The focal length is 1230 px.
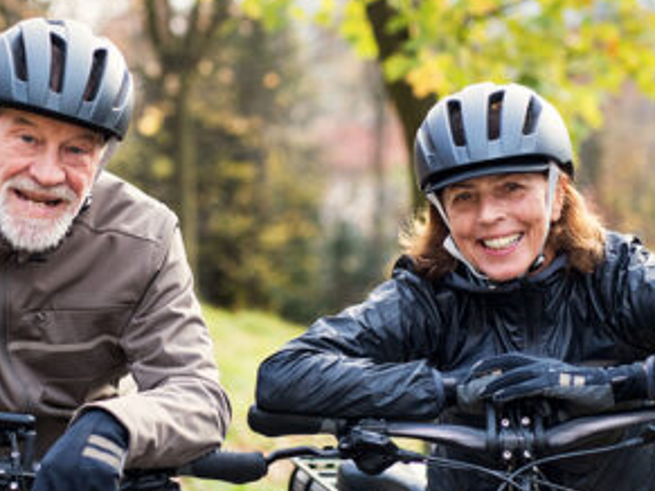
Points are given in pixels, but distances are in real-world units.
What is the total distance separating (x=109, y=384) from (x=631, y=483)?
118 centimetres

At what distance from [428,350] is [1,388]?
0.97 meters

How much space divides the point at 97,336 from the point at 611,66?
572cm

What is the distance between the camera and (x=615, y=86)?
301 inches

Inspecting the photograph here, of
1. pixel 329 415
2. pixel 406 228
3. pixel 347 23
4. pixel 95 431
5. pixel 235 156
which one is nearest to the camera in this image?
pixel 95 431

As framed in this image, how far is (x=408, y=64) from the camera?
738 centimetres

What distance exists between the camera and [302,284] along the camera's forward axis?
28681 millimetres

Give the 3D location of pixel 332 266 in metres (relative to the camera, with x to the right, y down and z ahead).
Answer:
(0.10, 0.53, 30.71)

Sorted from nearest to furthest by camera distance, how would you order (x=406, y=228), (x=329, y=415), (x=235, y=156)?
(x=329, y=415), (x=406, y=228), (x=235, y=156)

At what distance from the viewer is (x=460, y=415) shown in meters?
2.82

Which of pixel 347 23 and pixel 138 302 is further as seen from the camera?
pixel 347 23

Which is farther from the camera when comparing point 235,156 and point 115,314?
point 235,156

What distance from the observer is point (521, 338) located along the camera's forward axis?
9.12ft

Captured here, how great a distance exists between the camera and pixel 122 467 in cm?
210

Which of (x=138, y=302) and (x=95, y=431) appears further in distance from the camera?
(x=138, y=302)

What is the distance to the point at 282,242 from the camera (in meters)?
26.3

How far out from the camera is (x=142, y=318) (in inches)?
106

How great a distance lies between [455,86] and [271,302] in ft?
63.2

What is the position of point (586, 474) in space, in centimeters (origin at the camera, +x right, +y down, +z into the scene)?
(56, 50, 273)

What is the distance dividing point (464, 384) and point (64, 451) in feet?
2.62

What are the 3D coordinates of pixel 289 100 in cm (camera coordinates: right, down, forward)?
(-101, -379, 3244)

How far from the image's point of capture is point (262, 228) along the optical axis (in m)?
25.6

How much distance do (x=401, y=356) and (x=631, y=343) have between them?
513mm
